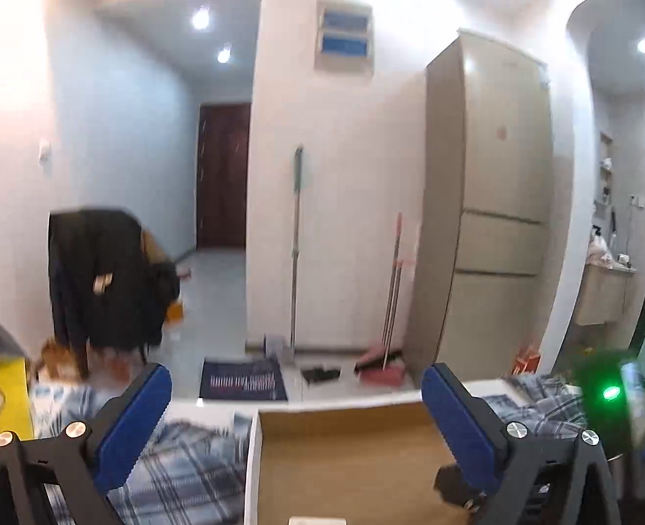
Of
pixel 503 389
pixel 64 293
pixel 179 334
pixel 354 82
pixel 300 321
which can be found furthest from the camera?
pixel 179 334

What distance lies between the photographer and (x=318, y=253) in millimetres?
1615

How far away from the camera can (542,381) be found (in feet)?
1.18

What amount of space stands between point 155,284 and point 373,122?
134.2 centimetres

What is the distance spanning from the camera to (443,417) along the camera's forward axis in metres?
0.09

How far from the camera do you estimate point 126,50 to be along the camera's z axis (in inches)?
66.62

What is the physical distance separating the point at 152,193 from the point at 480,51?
9.920 feet

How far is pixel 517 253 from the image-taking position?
3.844 feet

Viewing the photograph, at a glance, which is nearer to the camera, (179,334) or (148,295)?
(148,295)

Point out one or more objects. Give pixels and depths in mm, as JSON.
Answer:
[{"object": "box", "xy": [337, 466], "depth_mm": 242}, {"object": "fridge", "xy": [494, 201], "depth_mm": 1113}]

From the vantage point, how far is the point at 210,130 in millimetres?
3795

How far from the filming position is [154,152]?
2.63 meters

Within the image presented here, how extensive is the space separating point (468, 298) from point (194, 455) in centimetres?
125.7

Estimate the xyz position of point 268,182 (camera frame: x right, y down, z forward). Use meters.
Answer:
(-0.275, -0.421, 1.526)

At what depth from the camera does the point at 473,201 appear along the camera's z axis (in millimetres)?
1115

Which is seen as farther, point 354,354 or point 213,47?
point 213,47

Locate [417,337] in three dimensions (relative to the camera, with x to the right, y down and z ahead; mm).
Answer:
(519, 396, 1542)

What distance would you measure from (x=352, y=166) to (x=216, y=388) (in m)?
1.34
